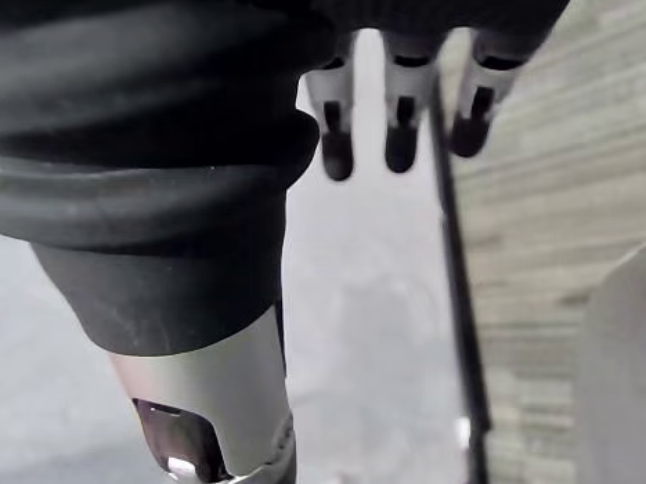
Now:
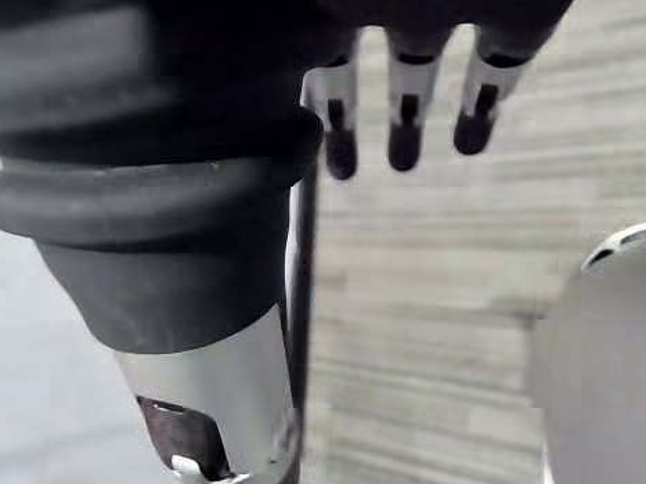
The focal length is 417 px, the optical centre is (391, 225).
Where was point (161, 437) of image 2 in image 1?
on the gripper
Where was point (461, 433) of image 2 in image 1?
out of view
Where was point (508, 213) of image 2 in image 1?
out of view
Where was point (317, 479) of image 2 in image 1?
[513, 451]
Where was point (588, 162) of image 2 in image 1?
out of view
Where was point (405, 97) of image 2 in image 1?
on the gripper
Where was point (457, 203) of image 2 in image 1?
[621, 126]
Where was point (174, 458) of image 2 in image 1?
on the gripper
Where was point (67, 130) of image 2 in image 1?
on the gripper
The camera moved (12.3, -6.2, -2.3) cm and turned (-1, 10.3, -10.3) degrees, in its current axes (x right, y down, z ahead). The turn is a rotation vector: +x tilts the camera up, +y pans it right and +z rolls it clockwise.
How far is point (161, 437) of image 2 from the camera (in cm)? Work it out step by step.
Same point in image 1: it moves with the camera, so can't triangulate
Depth ~ 7.2 cm
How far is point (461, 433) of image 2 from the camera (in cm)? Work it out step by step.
Same point in image 1: out of view, so can't triangulate
Depth ~ 56.7 cm
